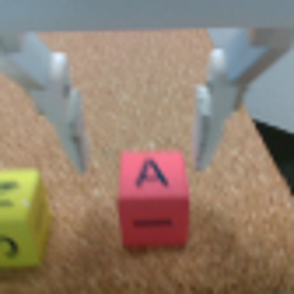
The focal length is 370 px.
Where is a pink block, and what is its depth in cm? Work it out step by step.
Location: (152, 197)
Endpoints: (120, 197), (187, 197)
Apparent size = 187 - 120 = 67 px
True size ~ 3.0 cm
Distance from the camera = focal length * true size / apparent size = 370 * 3.0 / 67 = 16.6 cm
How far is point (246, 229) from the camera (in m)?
0.193
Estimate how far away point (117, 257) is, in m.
0.181
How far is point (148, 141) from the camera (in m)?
0.257
